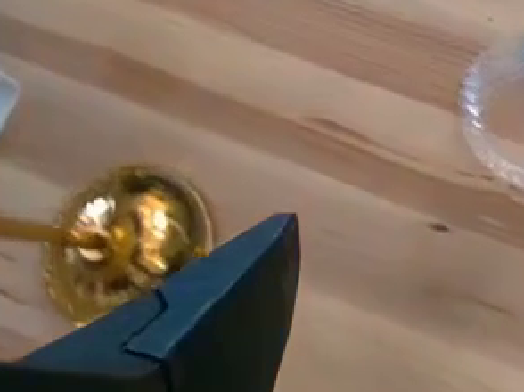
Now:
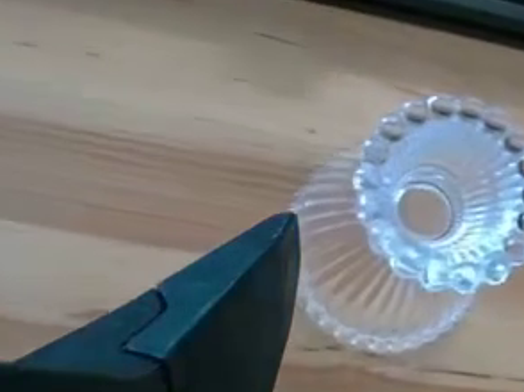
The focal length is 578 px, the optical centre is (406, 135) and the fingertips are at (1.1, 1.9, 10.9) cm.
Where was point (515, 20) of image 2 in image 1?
out of view
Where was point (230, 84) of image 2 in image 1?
out of view
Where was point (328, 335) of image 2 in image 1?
[484, 166]
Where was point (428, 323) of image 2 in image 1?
out of view
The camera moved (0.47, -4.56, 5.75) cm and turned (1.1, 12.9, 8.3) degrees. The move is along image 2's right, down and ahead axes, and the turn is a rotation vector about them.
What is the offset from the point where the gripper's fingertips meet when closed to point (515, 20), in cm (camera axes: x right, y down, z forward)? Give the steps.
Same point in image 1: out of view, so can't triangulate
Depth ≈ 20.8 cm
Right of the camera = (x - centre x) * depth / focal length = (515 - 406) * 20.8 / 578 = 3.9 cm
Down from the camera = (y - centre y) * depth / focal length = (20 - 135) * 20.8 / 578 = -4.1 cm
From the fingertips = (right, down, depth) - fingertips = (3.9, -4.1, 20.8) - (1.1, 1.9, 10.9) = (2.8, -6.0, 9.9) cm
Is that point where the fingertips would close? no
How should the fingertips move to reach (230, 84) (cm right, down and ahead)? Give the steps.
Same point in image 1: out of view, so can't triangulate
Depth ≈ 19.6 cm
Right of the camera = (x - centre x) * depth / focal length = (230 - 406) * 19.6 / 578 = -6.0 cm
Down from the camera = (y - centre y) * depth / focal length = (84 - 135) * 19.6 / 578 = -1.7 cm
From the fingertips = (right, down, depth) - fingertips = (-6.0, -1.7, 19.6) - (1.1, 1.9, 10.9) = (-7.1, -3.6, 8.7) cm
Is that point where the fingertips would close? no
